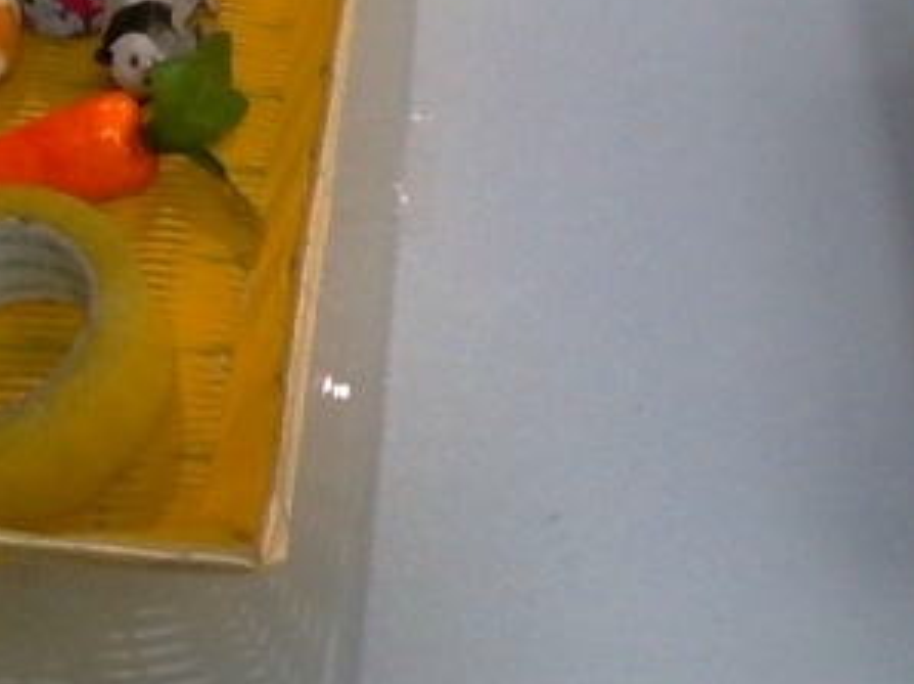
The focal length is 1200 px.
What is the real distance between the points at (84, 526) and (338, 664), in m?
0.099
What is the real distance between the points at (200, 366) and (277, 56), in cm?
15.5
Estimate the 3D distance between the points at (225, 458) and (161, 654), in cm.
6.4
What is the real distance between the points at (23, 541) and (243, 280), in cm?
12.2
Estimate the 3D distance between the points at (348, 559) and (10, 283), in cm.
16.8
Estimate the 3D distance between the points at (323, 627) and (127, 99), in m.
0.226
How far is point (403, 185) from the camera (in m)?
0.524
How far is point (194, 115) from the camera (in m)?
0.497
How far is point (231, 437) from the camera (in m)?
0.407
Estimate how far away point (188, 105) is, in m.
0.501
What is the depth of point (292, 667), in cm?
39.4
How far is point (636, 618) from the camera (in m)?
0.412
